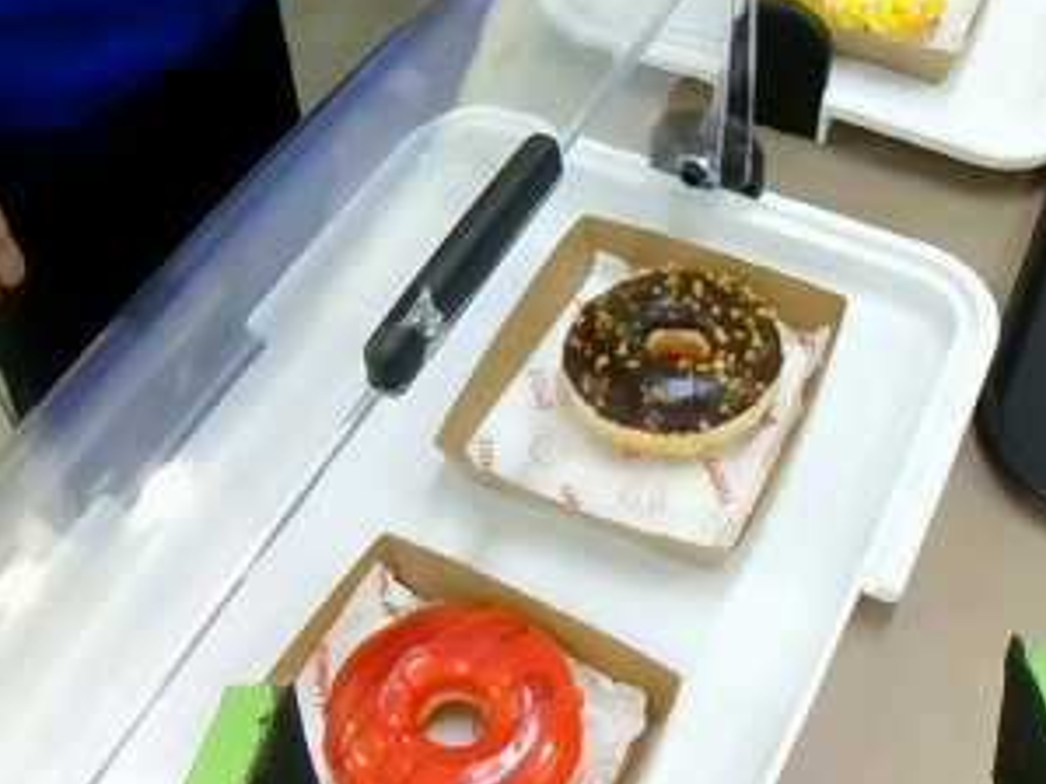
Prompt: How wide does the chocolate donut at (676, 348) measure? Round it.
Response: Roughly 9 cm.

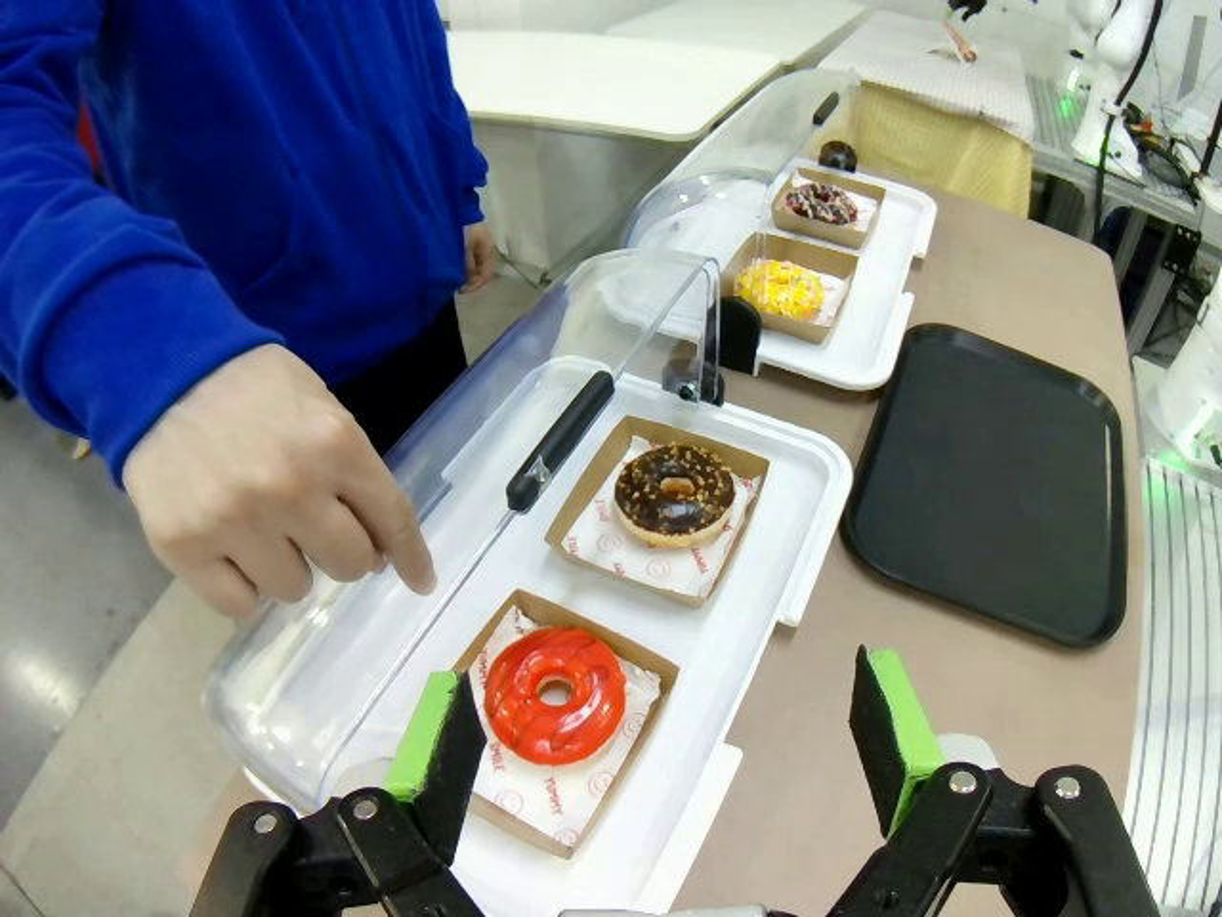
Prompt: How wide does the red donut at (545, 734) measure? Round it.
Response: Roughly 9 cm.

